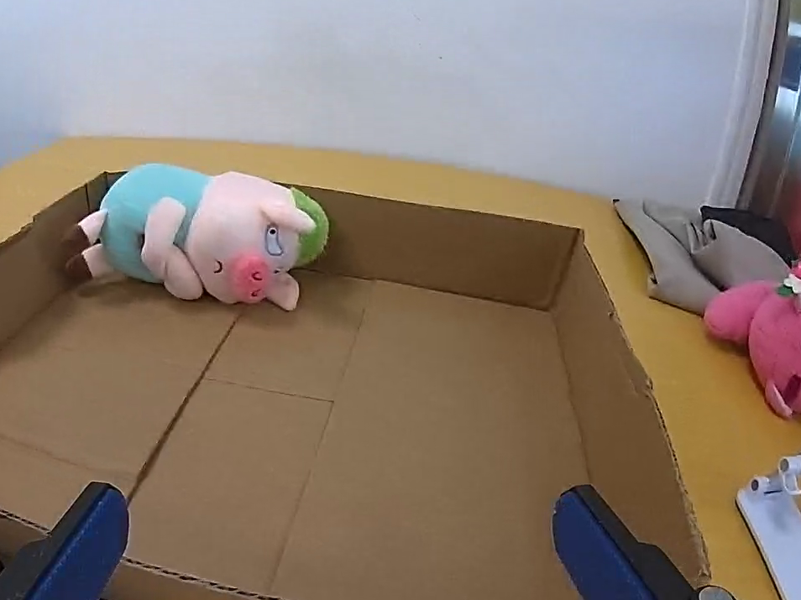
(1) Given a maximum jaw aperture of 20 cm, is the toy narrow enough to be grasped between the jaws?
Solution: Yes.
(2) Would the grey cloth at (694,256) have to shift to the right or to the left to be centred horizontally in the shot?
Solution: Left.
(3) Going from the cardboard box at (345,476) to the grey cloth at (694,256), what are the camera-frame left/right, up/down and forward/back distances? Roughly is fine.
Solution: Right: 43 cm, up: 18 cm, forward: 24 cm.
